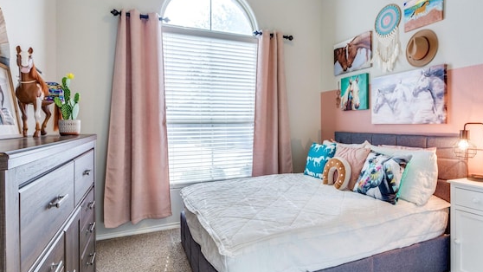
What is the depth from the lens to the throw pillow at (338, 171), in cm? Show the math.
Edges: (339, 157), (339, 190)
Real span parallel to the image plane ≈ 30.6 cm
Span in the image = 190 − 157 = 33 px
Focal length ≈ 260 px
Depth = focal length × real span ÷ span in the image = 260 × 30.6 ÷ 33 = 241.1 cm
